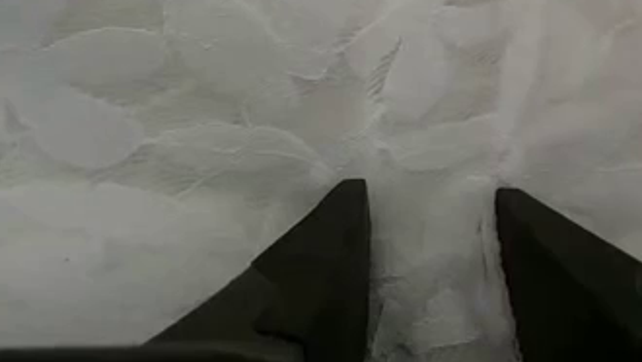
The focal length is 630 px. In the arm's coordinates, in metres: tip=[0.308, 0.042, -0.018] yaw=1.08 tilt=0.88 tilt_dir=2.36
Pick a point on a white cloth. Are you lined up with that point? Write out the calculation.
White cloth: at (436, 213)
Going straight down, the gripper lands at: (428, 220)
Error right in the picture: about -0.002 m
Error up in the picture: about -0.001 m
Picture right, in the arm's axes = (cos(yaw), sin(yaw)) = (cos(1.08), sin(1.08)) = (0.471, 0.882)
Picture up, in the arm's axes = (-sin(yaw), cos(yaw)) = (-0.882, 0.471)
Move = error right * picture right + error up * picture up = -0.002 * (0.471, 0.882) + (-0.001) * (-0.882, 0.471) = (0.000, -0.002) m
Target = tip + move = (0.308, 0.042) + (0.000, -0.002) = (0.308, 0.040) m
Distance to move = sqrt(0.000^2 + (-0.002)^2) = 0.002 m
Lined up (within 0.02 m)? 0.002 < 0.02, so yes
